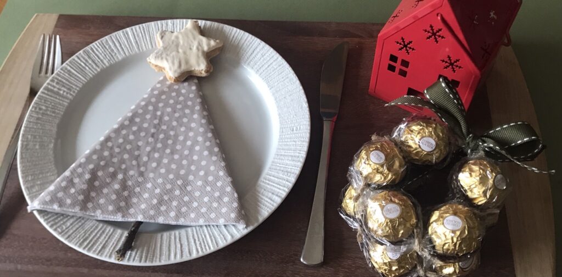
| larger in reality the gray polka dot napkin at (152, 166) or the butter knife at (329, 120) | The butter knife. |
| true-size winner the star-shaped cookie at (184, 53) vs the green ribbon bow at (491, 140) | The green ribbon bow. |
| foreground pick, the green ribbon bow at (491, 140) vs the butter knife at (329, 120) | The green ribbon bow. |
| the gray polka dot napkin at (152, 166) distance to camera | 51 cm. |
